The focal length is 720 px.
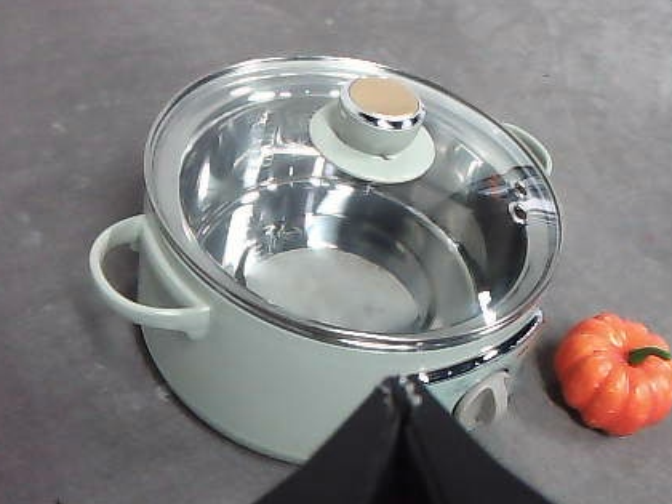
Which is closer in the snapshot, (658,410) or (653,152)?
(658,410)

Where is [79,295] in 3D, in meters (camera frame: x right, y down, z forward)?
(-0.170, 0.029, 0.502)

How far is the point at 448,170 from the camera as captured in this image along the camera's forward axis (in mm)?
495

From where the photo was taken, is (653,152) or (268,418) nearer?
(268,418)

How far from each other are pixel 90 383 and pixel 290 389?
0.156 metres

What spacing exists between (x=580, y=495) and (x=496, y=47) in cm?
55.6

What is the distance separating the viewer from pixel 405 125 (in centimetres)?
37.3

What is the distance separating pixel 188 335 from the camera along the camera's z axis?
0.382m

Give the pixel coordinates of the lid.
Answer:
(357,189)

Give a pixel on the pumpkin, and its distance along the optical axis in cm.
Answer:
(616,373), 45.9 cm

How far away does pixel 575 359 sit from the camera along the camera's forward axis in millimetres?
475

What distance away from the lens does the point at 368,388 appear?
1.166 ft

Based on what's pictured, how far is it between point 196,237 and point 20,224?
22.5cm

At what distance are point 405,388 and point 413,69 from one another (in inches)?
27.29

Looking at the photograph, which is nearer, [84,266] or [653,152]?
[84,266]

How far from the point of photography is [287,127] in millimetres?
483

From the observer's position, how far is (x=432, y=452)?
0.321 feet

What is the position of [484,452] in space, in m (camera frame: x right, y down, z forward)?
(0.020, 0.027, 0.096)

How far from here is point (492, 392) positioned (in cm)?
37.6
